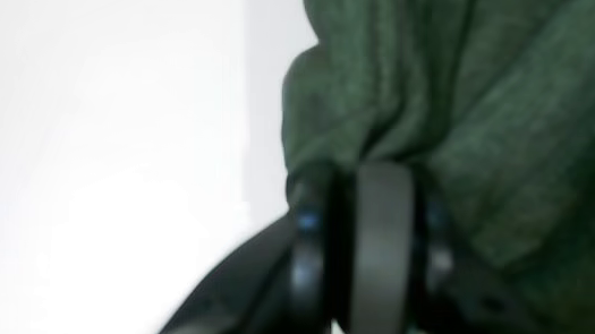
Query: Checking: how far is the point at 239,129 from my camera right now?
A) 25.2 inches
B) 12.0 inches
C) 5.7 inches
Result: C
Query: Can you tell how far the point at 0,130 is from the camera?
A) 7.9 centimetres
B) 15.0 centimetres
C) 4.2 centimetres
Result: B
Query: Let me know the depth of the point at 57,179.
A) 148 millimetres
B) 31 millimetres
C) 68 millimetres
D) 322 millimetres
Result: A
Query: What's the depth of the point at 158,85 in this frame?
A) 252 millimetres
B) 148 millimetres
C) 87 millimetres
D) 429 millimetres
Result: B
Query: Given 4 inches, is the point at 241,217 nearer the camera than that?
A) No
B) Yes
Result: A
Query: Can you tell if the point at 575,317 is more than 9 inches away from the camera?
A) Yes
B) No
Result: B
